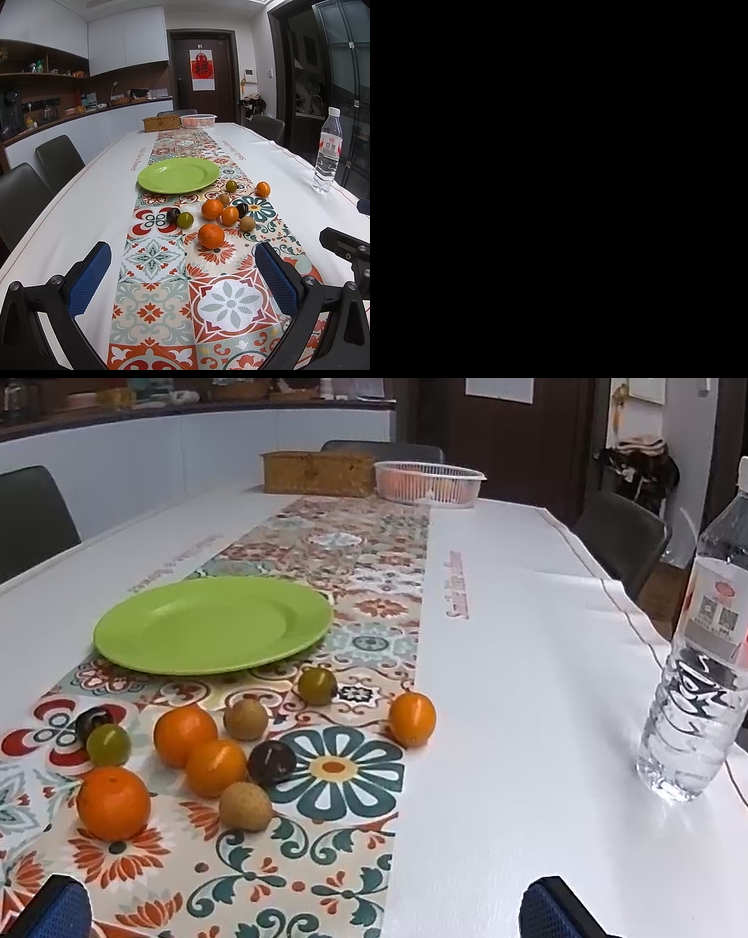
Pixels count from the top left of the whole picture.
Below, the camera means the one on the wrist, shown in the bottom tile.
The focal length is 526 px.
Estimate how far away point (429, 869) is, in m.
0.255
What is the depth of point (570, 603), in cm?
58.2
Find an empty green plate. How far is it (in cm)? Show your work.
Pixel: (213, 624)
Opposite edges: (92, 632), (333, 619)
Apparent size = sqrt((333 - 92)^2 + (632 - 619)^2) = 241 px
True size: about 22.0 cm
Distance from the camera = focal length * true size / apparent size = 526 * 22.0 / 241 = 48.0 cm
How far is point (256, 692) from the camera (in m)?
0.396
